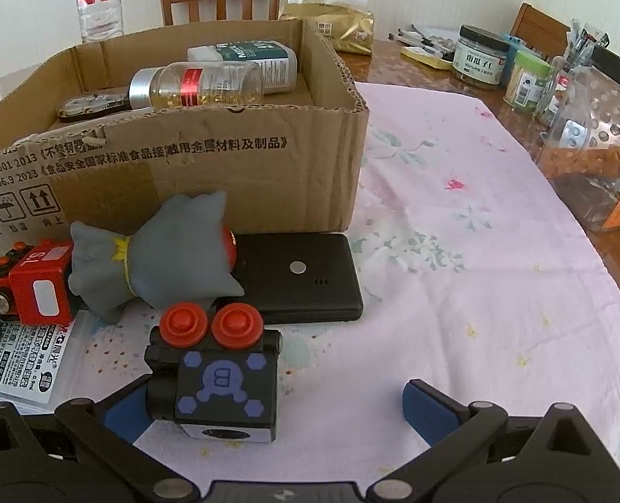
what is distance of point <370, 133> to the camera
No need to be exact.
29 centimeters
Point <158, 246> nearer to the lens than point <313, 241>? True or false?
true
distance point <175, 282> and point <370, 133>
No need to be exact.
21 centimeters
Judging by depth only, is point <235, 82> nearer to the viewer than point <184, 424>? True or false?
false
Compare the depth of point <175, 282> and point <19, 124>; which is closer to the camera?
point <175, 282>
